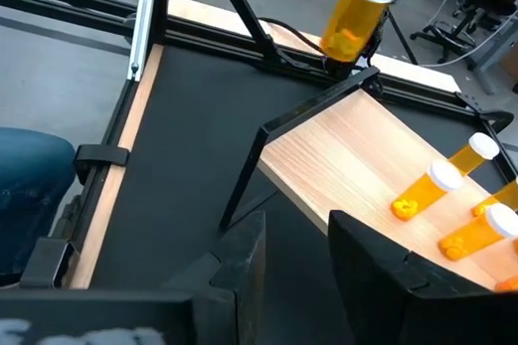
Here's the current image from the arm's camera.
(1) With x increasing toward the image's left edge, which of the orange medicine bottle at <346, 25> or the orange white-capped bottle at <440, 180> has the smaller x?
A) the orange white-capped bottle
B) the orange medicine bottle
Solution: A
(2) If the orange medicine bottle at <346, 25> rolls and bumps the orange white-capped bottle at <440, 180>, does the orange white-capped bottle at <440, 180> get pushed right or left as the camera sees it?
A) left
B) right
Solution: B
